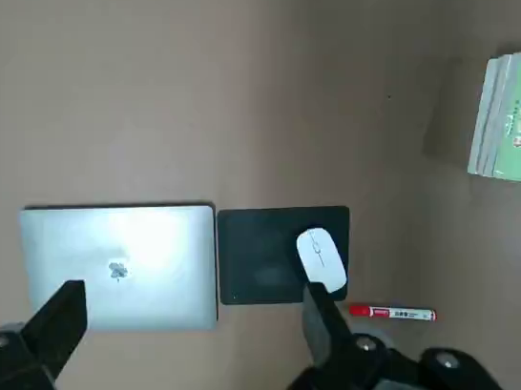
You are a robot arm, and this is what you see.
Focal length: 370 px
The longest side of the laptop is approximately 30.4cm.
Relative to the camera, the laptop sits at a depth of 59.0cm.
